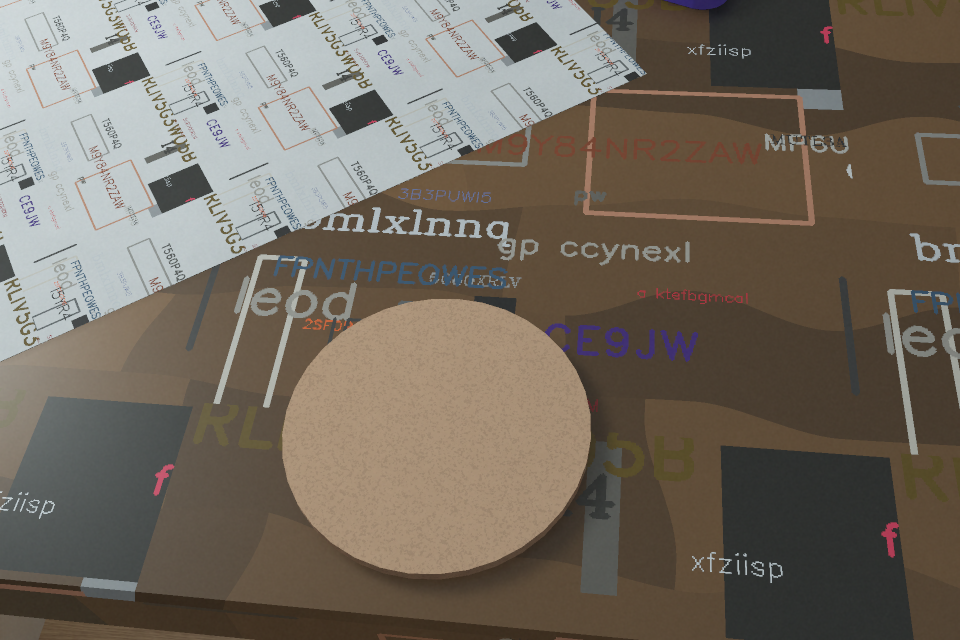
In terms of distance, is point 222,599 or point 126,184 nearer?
point 222,599

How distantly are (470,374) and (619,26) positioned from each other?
0.548ft

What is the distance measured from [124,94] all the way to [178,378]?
0.134 m

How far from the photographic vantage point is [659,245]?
12.51 inches

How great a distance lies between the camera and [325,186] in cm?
34.0

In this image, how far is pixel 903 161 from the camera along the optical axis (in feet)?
1.089

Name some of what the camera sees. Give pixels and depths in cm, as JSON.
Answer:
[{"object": "coaster", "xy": [437, 438], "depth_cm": 27.8}]

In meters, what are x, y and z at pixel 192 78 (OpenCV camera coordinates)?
(-0.110, -0.092, 0.376)

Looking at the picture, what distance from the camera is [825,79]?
0.356 meters

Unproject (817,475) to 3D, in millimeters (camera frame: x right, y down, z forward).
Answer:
(93, 43, 270)

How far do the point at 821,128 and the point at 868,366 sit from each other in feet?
0.320

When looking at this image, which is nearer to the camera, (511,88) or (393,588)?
(393,588)

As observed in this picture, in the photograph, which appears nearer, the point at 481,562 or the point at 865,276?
the point at 481,562

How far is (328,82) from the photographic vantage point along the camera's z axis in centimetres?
37.0

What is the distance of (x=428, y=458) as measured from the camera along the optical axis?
0.902ft

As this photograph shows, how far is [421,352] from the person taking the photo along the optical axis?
0.295m

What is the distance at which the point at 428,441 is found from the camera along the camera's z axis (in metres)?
0.278

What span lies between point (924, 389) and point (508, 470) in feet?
0.402
